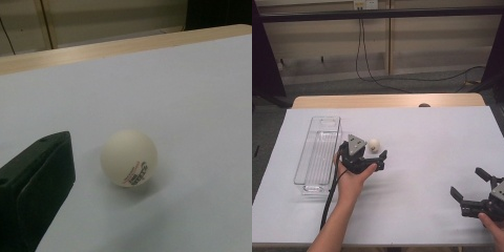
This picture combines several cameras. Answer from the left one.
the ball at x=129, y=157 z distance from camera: 14.5 centimeters
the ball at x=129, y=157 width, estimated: 3.8 centimeters
